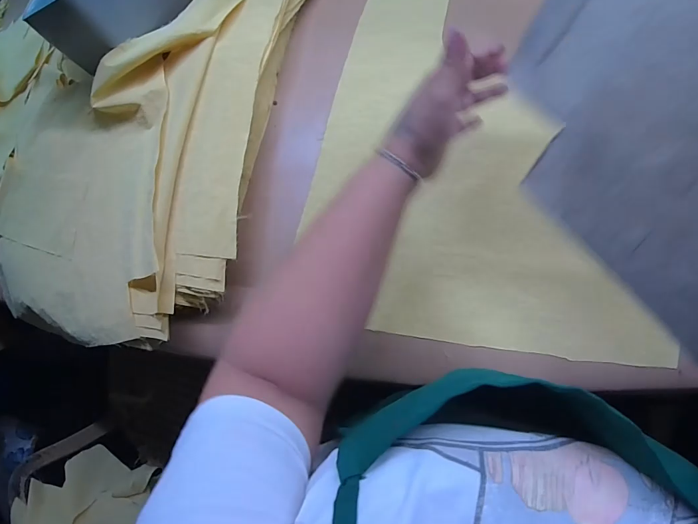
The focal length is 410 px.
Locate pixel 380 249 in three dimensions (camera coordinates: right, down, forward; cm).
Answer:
(2.2, -0.9, 28.6)

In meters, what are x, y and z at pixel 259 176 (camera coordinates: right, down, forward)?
(-0.101, -0.091, 0.437)

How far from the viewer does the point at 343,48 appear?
44.2 cm

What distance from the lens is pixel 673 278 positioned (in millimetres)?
203

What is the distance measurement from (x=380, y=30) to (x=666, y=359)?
487 millimetres

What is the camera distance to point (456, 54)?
24.3 cm

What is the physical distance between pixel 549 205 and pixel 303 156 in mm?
263

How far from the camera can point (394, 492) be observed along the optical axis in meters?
0.155

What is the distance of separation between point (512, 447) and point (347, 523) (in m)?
0.089

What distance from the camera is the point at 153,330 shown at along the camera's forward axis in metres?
0.392

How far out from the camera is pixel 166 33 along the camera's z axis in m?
0.386

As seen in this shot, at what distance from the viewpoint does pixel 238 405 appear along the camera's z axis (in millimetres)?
226

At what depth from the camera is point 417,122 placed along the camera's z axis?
26.2 cm

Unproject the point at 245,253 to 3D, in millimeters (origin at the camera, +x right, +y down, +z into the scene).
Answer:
(-110, -9, 422)

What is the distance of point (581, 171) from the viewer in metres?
0.238
